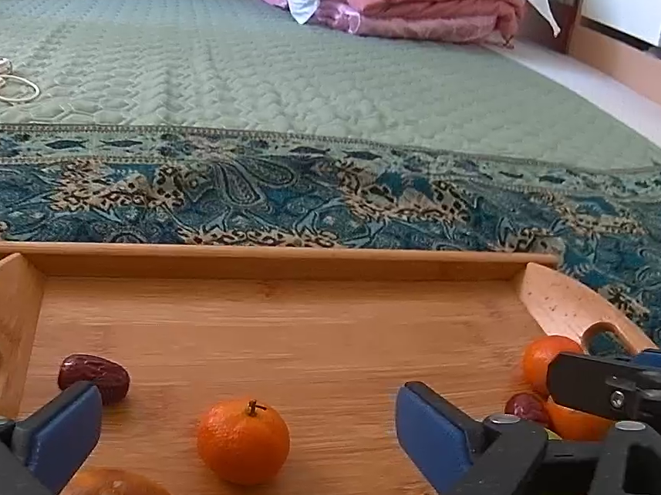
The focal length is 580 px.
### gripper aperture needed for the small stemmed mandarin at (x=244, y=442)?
3.6 cm

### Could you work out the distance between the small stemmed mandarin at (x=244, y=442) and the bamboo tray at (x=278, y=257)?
14.5 cm

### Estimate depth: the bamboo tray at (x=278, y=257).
33.5 cm

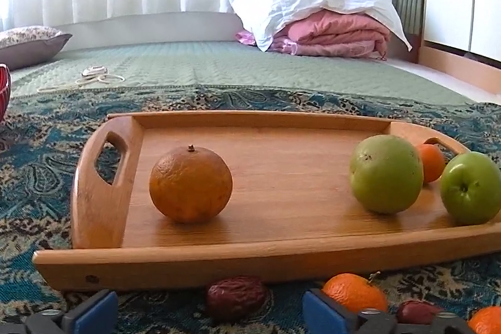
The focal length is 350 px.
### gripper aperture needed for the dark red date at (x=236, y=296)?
2.1 cm

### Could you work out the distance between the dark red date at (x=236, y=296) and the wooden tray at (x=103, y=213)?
10.1 cm

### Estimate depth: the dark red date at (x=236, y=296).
16.3 cm

